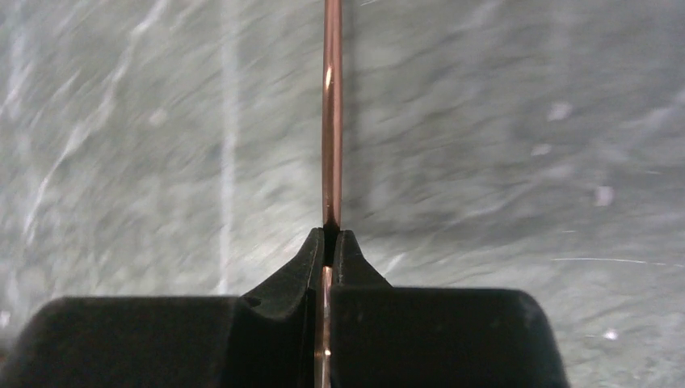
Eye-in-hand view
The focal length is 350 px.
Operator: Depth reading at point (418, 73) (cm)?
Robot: approximately 13.2 centimeters
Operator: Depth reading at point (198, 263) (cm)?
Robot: approximately 17.7 centimeters
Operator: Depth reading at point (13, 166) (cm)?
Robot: approximately 17.4 centimeters
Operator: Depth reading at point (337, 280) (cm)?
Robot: approximately 9.0 centimeters
